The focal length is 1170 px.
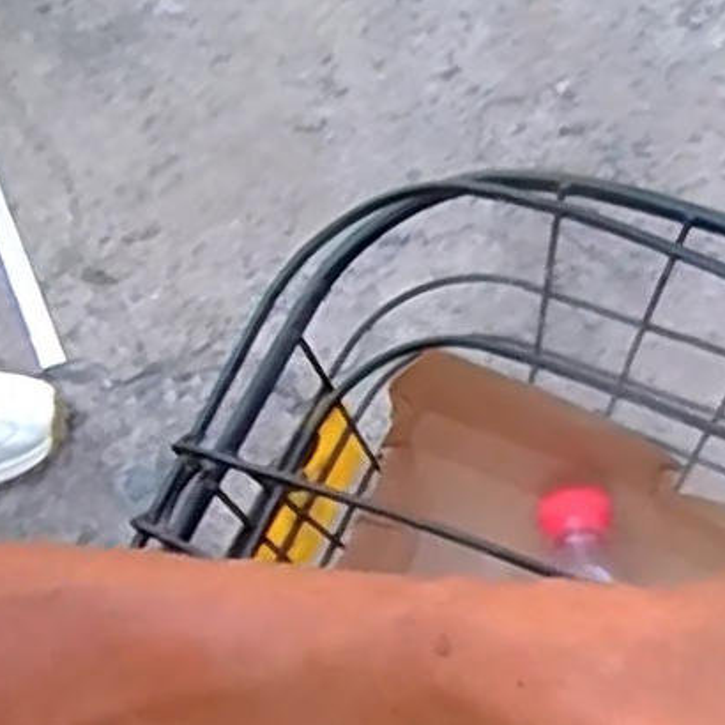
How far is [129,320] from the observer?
1.189 m

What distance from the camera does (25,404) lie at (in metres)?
1.091

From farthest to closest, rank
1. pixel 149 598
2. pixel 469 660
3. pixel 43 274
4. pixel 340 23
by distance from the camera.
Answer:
pixel 340 23, pixel 43 274, pixel 149 598, pixel 469 660

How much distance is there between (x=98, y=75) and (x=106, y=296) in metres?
0.292

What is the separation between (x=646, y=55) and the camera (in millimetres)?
1302

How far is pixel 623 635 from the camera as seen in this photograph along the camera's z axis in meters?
0.237

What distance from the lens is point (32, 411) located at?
108.2 centimetres

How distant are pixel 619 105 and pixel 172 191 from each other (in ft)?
1.646

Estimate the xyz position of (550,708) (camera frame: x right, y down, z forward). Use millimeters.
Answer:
(37, 68, 234)

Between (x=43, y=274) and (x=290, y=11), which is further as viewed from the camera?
(x=290, y=11)

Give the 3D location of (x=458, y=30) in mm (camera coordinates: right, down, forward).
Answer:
(111, -382, 1325)

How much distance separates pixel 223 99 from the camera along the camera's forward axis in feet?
4.327

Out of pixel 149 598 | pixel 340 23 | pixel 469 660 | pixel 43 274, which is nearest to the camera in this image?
pixel 469 660

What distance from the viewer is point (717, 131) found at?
4.162ft

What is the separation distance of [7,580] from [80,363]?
902 millimetres

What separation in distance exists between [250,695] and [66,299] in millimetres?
998

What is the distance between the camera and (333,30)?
4.390 feet

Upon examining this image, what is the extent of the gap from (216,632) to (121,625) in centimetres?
2.4

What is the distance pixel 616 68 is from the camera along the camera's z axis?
1296mm

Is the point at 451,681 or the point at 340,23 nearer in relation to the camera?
the point at 451,681

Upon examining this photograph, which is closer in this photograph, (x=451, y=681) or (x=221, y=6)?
(x=451, y=681)

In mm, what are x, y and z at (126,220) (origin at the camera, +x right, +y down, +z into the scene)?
(-246, -150, 1242)

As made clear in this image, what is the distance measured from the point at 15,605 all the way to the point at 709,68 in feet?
3.874
